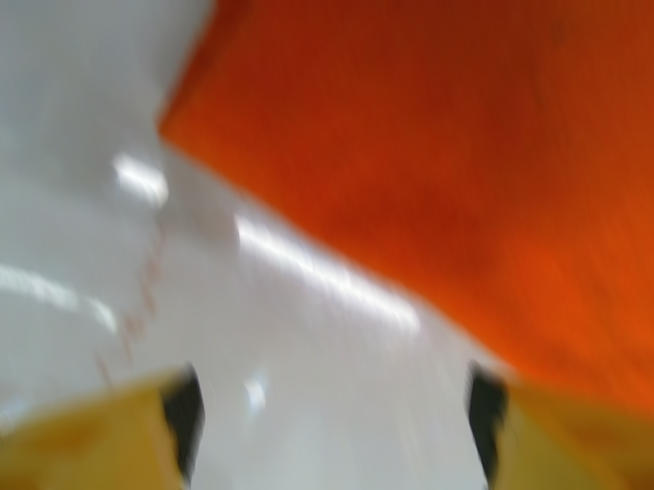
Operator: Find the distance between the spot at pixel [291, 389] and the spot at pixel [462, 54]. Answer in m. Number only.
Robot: 0.121
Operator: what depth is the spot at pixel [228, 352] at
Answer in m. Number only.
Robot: 0.136
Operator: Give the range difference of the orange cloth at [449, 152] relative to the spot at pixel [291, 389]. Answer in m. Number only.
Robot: -0.050
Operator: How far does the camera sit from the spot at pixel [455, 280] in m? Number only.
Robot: 0.117
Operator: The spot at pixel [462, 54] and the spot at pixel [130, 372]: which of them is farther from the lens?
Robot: spot at pixel [130, 372]
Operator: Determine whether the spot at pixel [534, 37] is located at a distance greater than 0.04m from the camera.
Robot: Yes.
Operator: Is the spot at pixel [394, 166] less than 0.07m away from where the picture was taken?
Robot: No.
